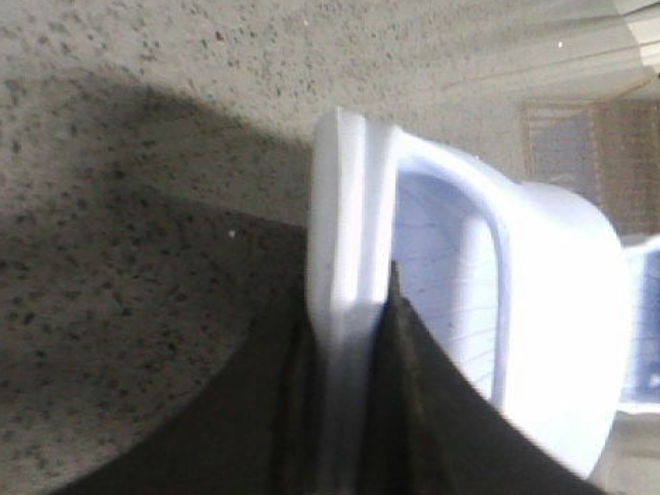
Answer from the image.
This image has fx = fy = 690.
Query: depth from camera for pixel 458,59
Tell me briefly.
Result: Measured from the camera, pixel 458,59 is 388 millimeters away.
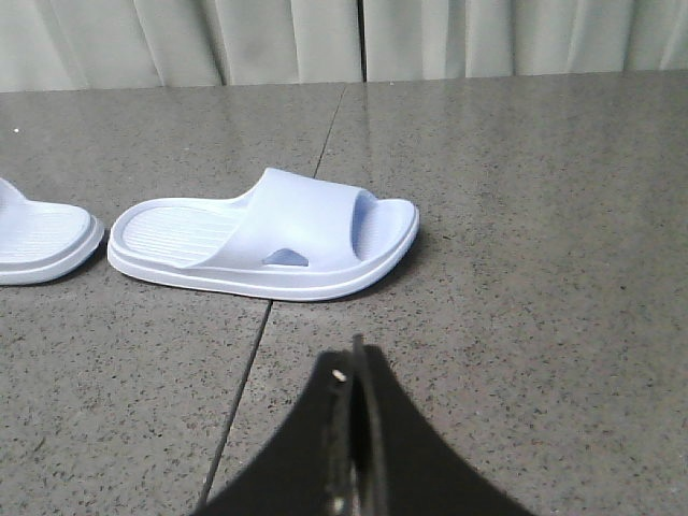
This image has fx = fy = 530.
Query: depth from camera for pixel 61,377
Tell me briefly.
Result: Measured from the camera, pixel 61,377 is 331 millimeters away.
